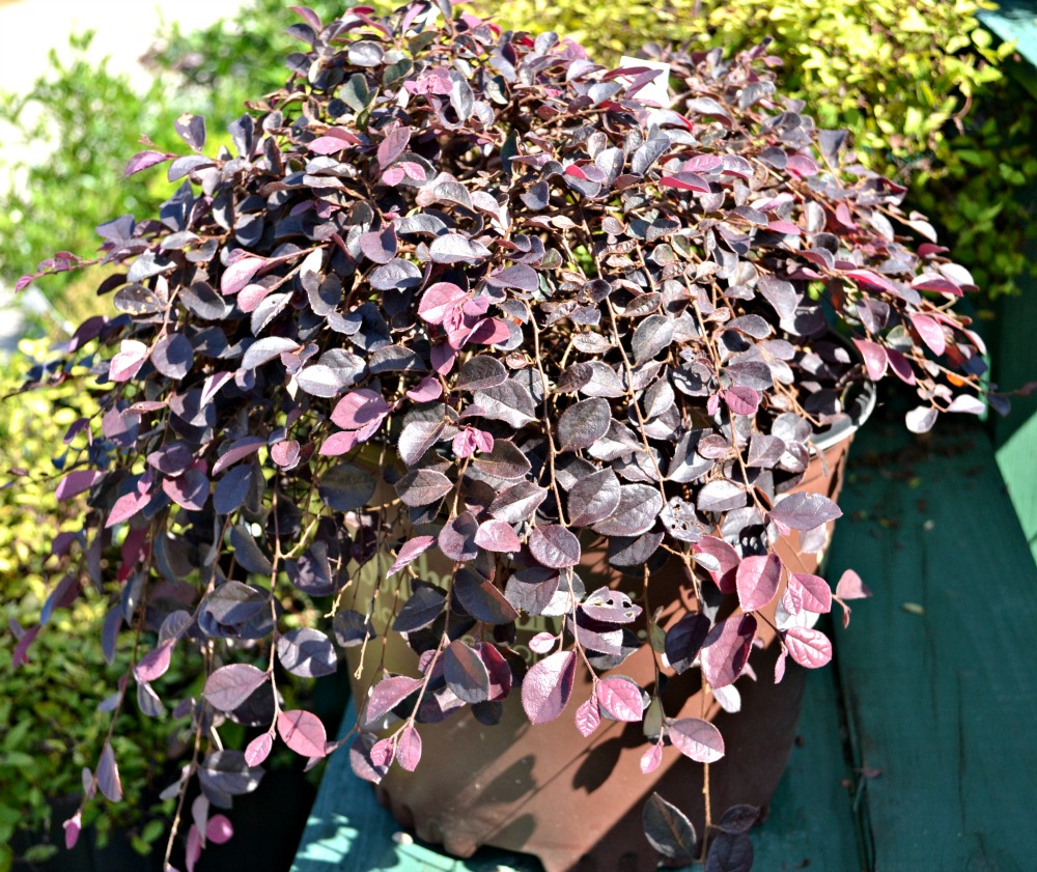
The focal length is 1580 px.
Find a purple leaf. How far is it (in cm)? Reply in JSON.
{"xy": [549, 686], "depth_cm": 77.5}
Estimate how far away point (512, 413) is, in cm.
79.8
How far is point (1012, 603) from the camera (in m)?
1.161
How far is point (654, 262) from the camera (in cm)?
85.6
